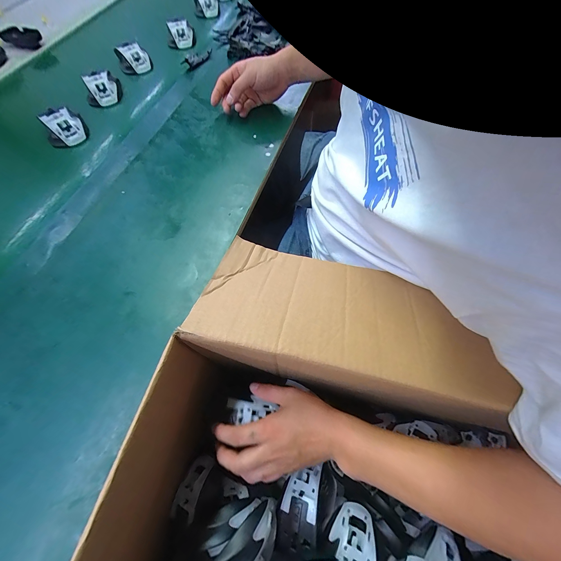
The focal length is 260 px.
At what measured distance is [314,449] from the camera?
12.34 inches

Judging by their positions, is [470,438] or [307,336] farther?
[470,438]

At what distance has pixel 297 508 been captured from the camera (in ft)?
1.140

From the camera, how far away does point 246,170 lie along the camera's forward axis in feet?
1.582

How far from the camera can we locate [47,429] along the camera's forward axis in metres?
0.298

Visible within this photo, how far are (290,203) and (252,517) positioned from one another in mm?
539

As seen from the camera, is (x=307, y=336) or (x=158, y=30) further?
(x=158, y=30)

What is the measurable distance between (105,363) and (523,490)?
443 mm

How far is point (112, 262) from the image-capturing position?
1.288 ft

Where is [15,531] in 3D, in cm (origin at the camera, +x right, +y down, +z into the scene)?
(-27.0, 25.6, 26.0)

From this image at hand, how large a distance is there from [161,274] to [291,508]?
0.377 meters

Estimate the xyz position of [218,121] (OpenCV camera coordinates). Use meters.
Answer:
(-0.126, -0.324, 0.521)

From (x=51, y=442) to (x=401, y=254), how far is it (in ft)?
1.469

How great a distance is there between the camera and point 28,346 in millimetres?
334

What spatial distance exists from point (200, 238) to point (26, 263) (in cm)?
25.3

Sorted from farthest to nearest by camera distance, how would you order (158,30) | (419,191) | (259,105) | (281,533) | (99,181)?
(158,30) > (259,105) > (99,181) > (281,533) > (419,191)

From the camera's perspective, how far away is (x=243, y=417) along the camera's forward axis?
357mm

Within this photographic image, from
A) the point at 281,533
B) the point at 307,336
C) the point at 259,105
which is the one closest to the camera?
the point at 307,336

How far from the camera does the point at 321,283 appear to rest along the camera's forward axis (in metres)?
0.351

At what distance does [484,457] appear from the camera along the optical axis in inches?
9.04

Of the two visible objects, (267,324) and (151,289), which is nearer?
(267,324)

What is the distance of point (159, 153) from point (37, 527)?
21.29 inches

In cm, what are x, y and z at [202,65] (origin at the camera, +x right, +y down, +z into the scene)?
(-18.4, -50.5, 59.9)
